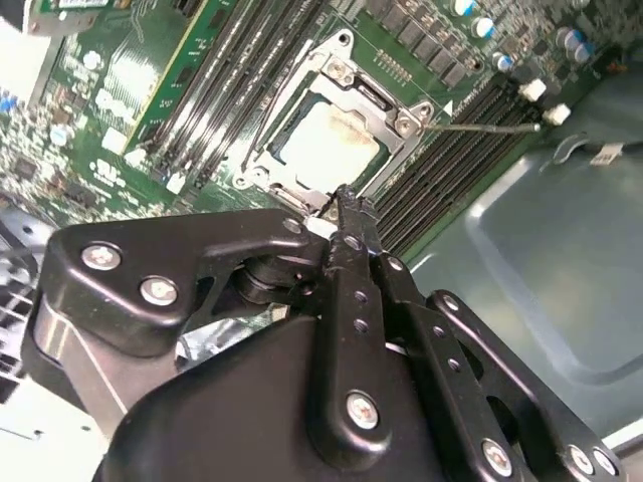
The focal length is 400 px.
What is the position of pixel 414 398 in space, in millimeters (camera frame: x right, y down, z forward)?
(19, 32, 79)

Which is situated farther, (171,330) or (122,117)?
(122,117)

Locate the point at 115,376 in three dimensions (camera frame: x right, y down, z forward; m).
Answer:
(-0.033, 0.022, 0.063)

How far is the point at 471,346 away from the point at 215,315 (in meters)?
0.067

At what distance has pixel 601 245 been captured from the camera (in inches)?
6.46

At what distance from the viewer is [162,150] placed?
8.44 inches

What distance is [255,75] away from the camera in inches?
7.82

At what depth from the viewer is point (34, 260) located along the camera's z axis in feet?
0.806

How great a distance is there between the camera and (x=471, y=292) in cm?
20.7

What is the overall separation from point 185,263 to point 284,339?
2.5 cm

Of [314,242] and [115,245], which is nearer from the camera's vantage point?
[115,245]

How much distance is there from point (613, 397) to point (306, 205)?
0.537 feet

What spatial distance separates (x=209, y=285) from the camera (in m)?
0.094

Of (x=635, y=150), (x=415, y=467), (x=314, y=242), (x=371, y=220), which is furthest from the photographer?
(x=635, y=150)

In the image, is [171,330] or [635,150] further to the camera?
[635,150]

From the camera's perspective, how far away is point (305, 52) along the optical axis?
7.65 inches

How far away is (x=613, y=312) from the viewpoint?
146 mm

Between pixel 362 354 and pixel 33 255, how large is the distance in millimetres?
252

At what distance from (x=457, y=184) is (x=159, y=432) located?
0.711 ft

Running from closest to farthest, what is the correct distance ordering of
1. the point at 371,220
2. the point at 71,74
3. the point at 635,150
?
the point at 371,220
the point at 635,150
the point at 71,74

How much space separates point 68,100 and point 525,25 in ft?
0.760

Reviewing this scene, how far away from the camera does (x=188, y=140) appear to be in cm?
21.4

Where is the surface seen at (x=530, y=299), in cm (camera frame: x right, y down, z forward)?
(9.5, 2.7, 17.7)
